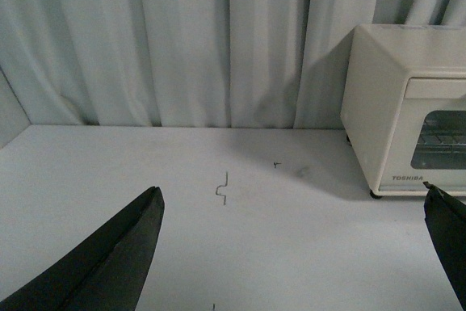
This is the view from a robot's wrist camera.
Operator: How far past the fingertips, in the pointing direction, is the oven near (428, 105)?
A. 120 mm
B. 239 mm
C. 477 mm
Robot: B
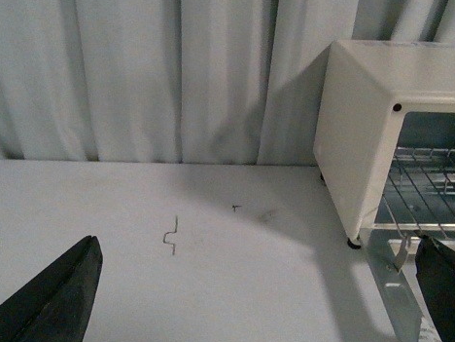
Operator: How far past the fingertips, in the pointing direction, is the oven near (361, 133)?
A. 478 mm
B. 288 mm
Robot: B
